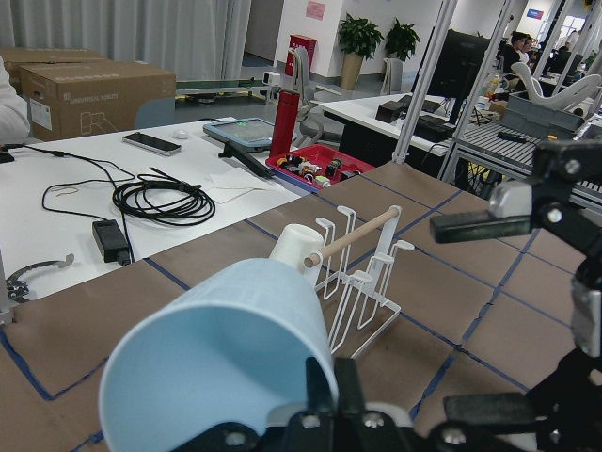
Less than 1 m between the lens and the surface at column 362, row 381? Answer in JSON. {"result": true}
Where along the depth axis is the surface at column 257, row 168, counting from the camera (m)? Round it. Answer in JSON. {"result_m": 1.3}
Is the distance from the camera to the surface at column 313, row 206 smaller than the distance from the camera to the surface at column 318, row 187? Answer in JSON. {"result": true}
What distance is the surface at column 148, row 137 from the camera at (m)? Round it. Answer in JSON. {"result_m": 1.4}
Measure how far the surface at column 487, row 72 and the surface at column 362, row 381 are from each other. Report lengths in m. Round it. Answer in JSON. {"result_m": 1.6}
